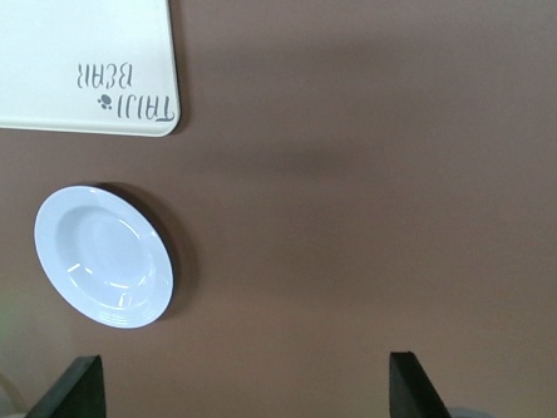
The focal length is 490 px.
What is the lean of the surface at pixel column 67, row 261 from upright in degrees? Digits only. 64
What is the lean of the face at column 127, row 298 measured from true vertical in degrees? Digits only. 61
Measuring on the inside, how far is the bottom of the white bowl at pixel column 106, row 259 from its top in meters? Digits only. 0.026
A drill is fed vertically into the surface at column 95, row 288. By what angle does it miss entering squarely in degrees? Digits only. 27
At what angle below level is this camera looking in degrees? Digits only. 58
